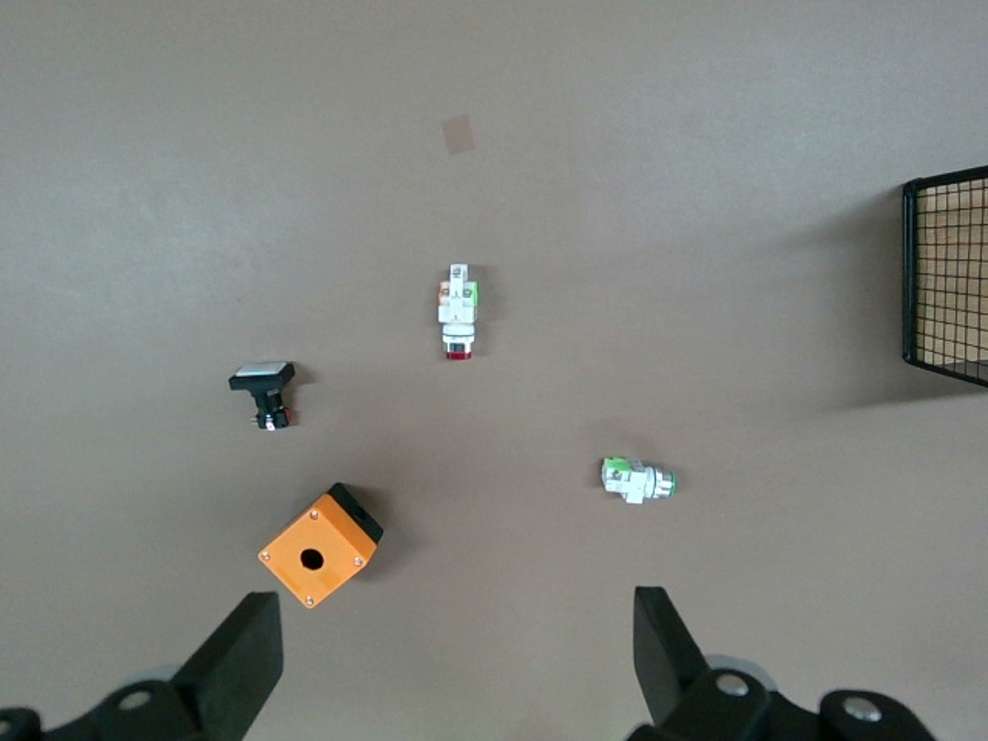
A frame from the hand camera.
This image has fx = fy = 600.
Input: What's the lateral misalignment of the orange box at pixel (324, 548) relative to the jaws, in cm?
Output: Left 14.8 centimetres.
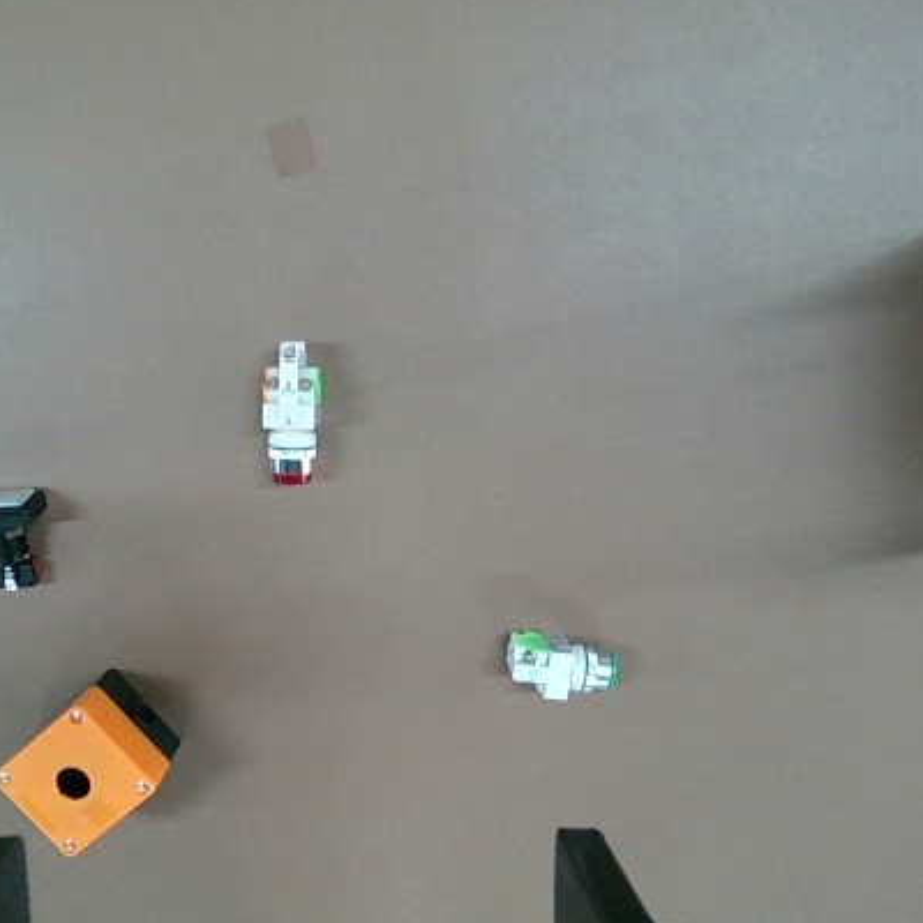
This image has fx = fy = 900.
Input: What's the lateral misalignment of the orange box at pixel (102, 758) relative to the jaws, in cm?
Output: Left 14.1 centimetres.
